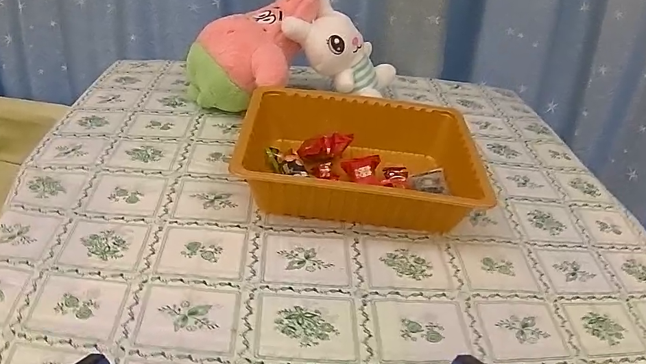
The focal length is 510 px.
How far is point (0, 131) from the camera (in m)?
1.19
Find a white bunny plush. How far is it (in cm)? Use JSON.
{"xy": [335, 46], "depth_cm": 69.8}
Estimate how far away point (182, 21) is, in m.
1.05
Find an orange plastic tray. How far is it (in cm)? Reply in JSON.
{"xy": [415, 136], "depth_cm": 64.4}
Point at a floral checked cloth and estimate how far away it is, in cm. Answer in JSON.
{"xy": [278, 353], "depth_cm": 39.9}
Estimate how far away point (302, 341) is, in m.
0.41
